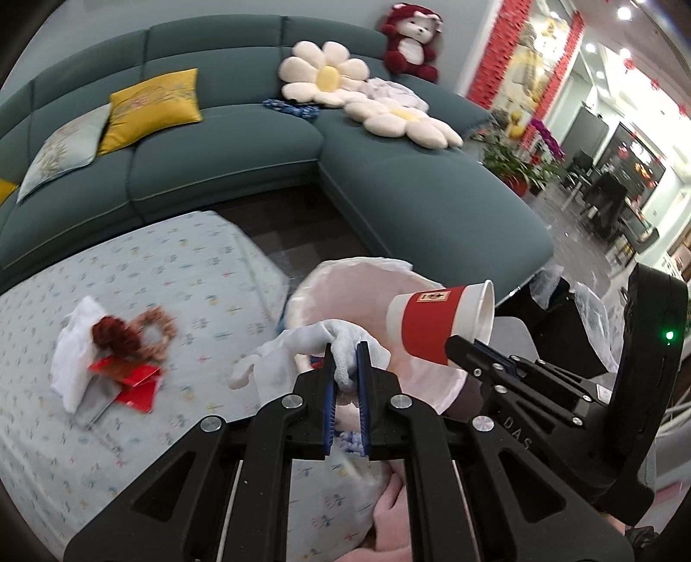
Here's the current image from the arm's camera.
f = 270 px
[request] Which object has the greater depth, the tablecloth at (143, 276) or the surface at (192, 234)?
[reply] Farther: the surface at (192, 234)
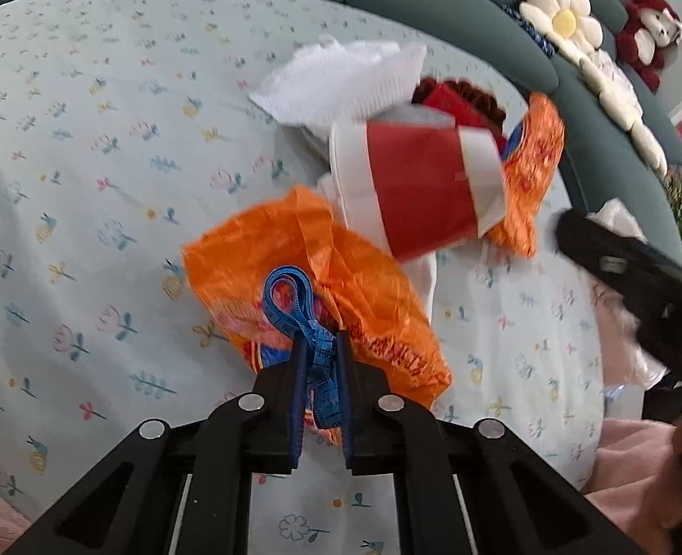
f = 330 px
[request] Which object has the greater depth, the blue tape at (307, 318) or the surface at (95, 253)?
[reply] Farther: the surface at (95, 253)
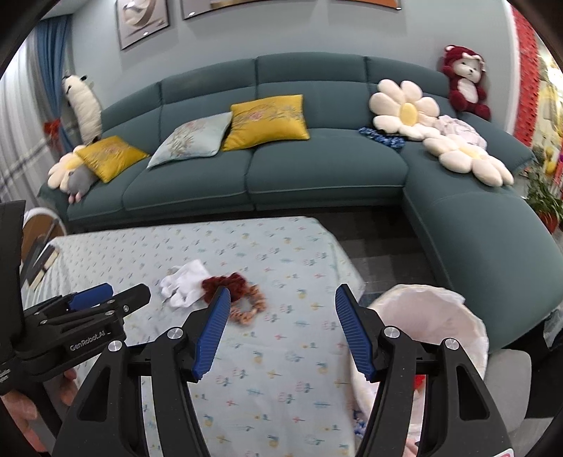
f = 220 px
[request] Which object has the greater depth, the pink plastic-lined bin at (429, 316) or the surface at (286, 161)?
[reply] Farther: the surface at (286, 161)
